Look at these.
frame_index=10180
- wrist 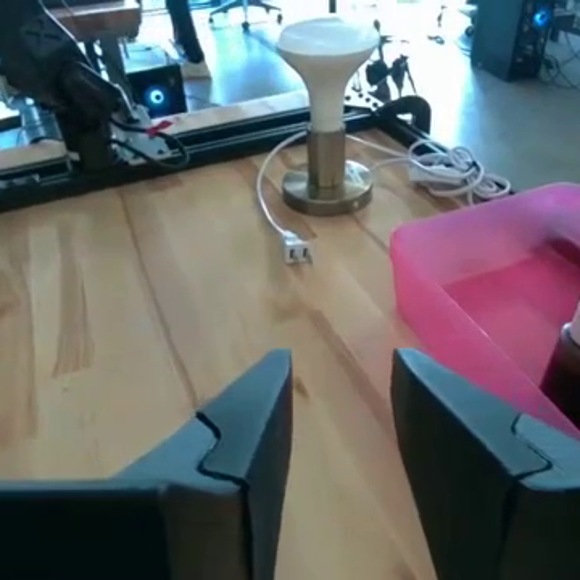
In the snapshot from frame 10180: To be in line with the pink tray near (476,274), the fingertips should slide 137 millimetres to the right.
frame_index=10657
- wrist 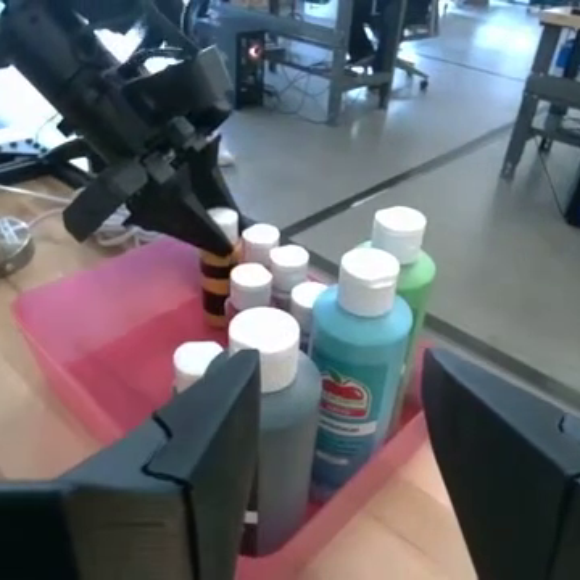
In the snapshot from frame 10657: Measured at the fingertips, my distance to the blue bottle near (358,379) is 148 millimetres.
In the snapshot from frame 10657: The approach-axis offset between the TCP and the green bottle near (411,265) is 174 millimetres.
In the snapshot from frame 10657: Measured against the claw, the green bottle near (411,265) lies right.
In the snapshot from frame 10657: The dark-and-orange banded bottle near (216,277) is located 321 millimetres from the end effector's fingertips.
